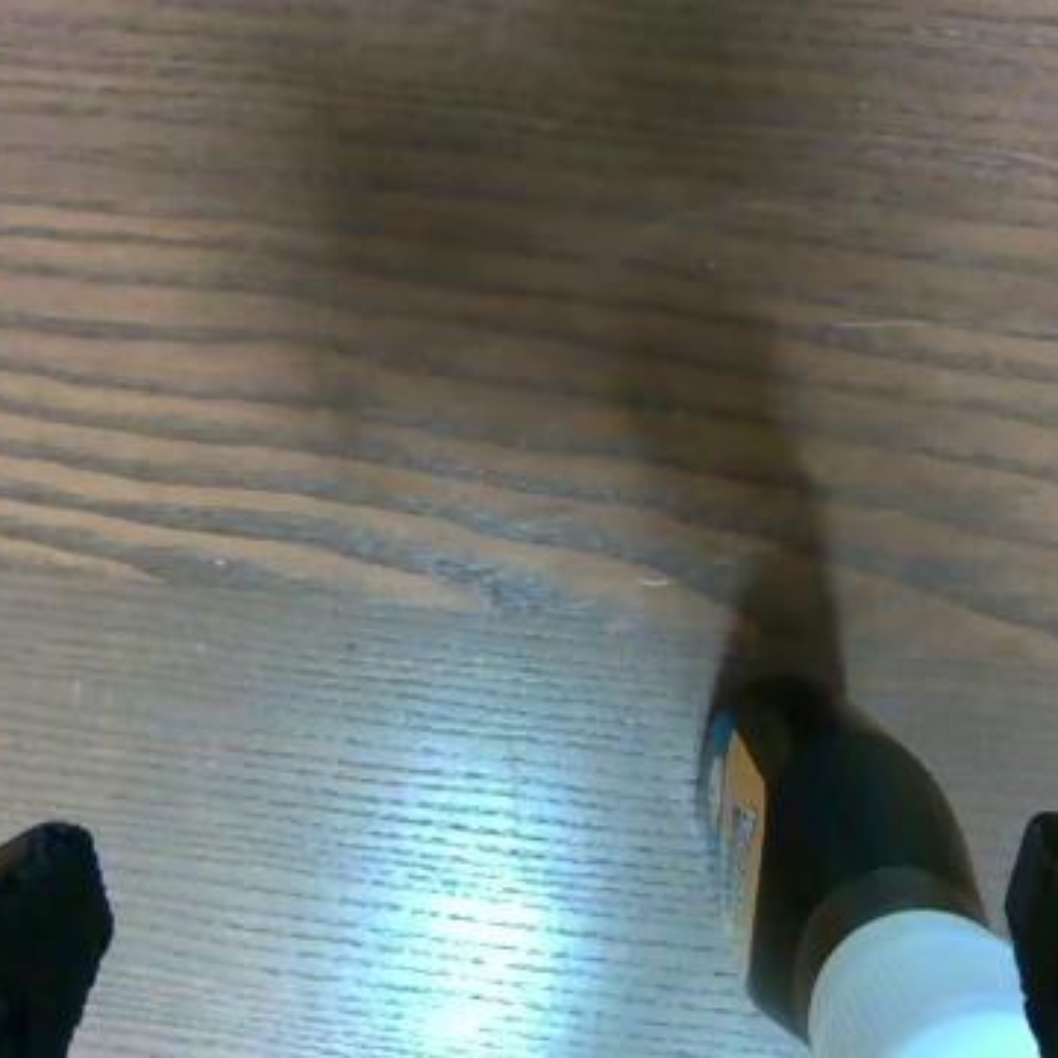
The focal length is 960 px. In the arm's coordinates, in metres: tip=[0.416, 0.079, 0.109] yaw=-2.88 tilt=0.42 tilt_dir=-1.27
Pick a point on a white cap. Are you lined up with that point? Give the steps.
White cap: pixel (921, 985)
Spot straight below the gripper: (539, 659)
Gap right in the image ≈ 0.043 m
Gap up in the image ≈ -0.017 m
Image right, in the arm's axes = (cos(yaw), sin(yaw)) = (cos(-2.88), sin(-2.88)) = (-0.966, -0.259)
Image up, in the arm's axes = (-sin(yaw), cos(yaw)) = (0.259, -0.966)
Move = gap right · image right + gap up · image up = 0.043 · (-0.966, -0.259) + (-0.017) · (0.259, -0.966) = (-0.046, 0.005) m
Target = tip + move = (0.416, 0.079) + (-0.046, 0.005) = (0.370, 0.084) m
Length of the move = √((-0.046)² + 0.005²) = 0.046 m
Lined up (within 0.02 m)? 0.046 ≥ 0.02, so no
